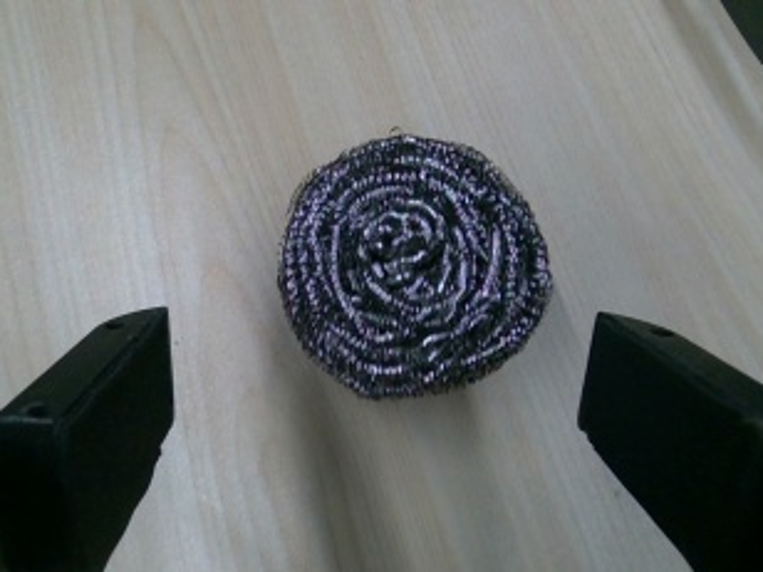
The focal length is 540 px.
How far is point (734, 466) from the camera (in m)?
0.064
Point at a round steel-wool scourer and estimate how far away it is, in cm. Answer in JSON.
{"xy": [414, 276], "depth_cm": 10.7}
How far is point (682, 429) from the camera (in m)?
0.072
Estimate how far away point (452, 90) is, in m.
0.157
